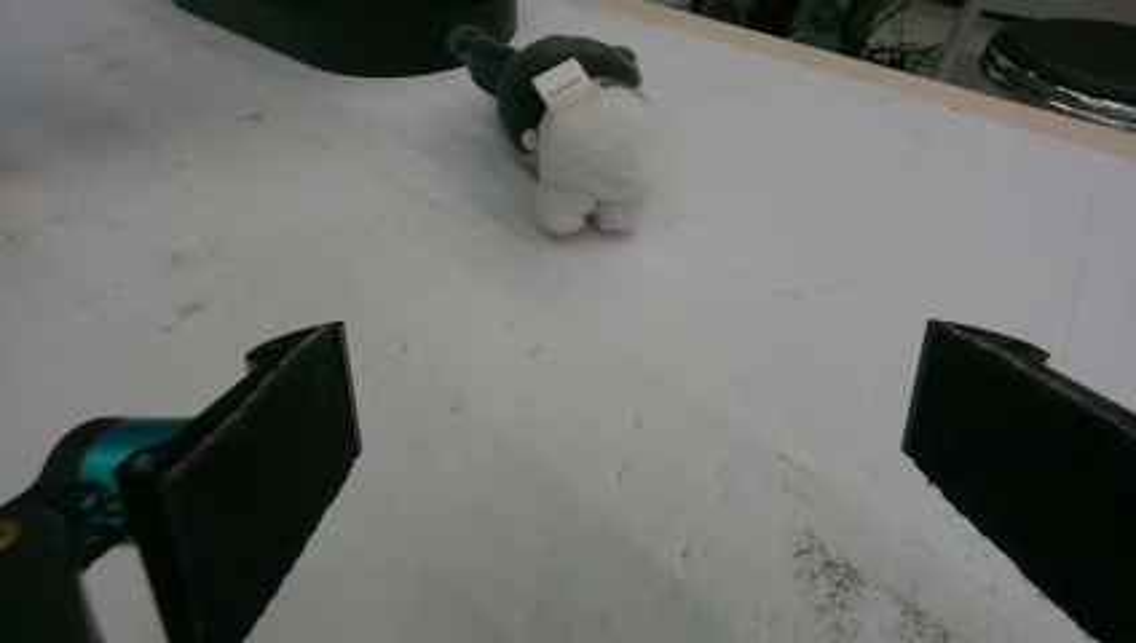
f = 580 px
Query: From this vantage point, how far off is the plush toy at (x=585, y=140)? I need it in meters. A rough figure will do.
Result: approximately 0.21 m
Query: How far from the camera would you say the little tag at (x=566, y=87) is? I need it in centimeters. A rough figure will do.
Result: approximately 21 cm
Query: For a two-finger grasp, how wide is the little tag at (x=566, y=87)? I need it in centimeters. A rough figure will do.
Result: approximately 2 cm
